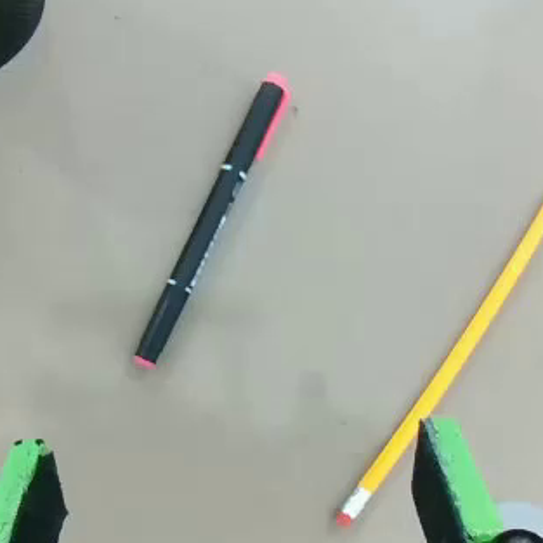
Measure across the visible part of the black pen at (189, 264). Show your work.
Physical size ≈ 13.1 cm
Edge pixels: (139, 365), (282, 79)
Size in pixels = sqrt((282 - 139)^2 + (365 - 79)^2) = 320 px
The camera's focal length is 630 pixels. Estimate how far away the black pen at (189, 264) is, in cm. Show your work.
Depth = focal length * physical size / size in pixels = 630 * 13.1 / 320 = 25.8 cm
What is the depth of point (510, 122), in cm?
27.6
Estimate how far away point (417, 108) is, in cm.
27.0
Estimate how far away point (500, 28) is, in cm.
28.1
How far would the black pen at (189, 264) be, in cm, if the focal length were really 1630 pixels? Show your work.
Depth = focal length * physical size / size in pixels = 1630 * 13.1 / 320 = 66.7 cm
